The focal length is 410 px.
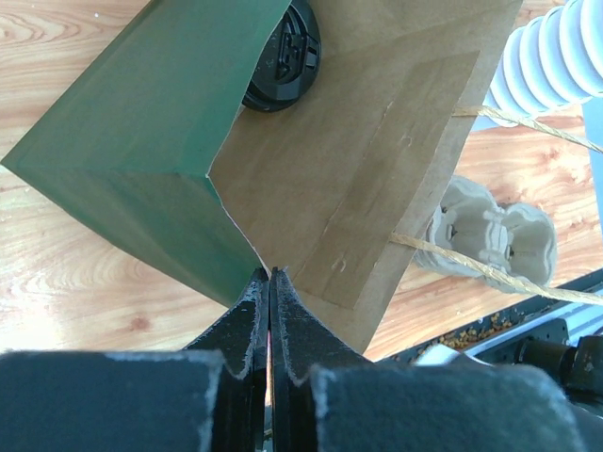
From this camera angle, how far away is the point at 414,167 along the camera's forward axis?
19.1 centimetres

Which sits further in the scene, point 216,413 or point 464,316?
point 464,316

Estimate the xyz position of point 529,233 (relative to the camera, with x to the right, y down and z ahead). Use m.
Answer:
(0.288, 0.009, 0.536)

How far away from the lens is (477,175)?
0.58m

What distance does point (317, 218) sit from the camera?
215 millimetres

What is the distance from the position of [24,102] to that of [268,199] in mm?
237

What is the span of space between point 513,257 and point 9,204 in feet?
1.83

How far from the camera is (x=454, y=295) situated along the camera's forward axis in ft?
1.80

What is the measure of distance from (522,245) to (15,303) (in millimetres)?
563

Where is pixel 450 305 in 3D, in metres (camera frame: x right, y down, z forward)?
(0.193, 0.104, 0.543)

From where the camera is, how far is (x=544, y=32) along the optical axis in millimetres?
370

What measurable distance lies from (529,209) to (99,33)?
500 mm

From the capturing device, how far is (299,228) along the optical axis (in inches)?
8.68

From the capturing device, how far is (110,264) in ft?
1.14

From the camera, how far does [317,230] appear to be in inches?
8.27

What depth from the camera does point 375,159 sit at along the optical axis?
0.687ft

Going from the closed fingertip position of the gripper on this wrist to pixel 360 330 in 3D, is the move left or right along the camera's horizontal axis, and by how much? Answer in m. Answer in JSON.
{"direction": "right", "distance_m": 0.035}

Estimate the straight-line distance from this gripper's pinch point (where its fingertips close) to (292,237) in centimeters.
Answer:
7.2

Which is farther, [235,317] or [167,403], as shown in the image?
[235,317]

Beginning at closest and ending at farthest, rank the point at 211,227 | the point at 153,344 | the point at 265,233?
the point at 211,227 < the point at 265,233 < the point at 153,344

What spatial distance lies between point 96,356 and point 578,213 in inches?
32.17

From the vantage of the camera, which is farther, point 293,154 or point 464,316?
point 464,316

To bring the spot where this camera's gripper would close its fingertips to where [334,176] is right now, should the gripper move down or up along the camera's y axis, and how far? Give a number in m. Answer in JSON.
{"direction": "up", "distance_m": 0.046}

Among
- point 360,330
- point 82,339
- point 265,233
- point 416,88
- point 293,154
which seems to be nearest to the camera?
point 360,330

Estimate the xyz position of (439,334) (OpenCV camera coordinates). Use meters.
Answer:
(0.175, 0.140, 0.531)

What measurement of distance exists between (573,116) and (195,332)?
0.71 metres

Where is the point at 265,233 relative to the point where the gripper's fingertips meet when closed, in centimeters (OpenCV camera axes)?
(-1.0, -1.5, 8.8)
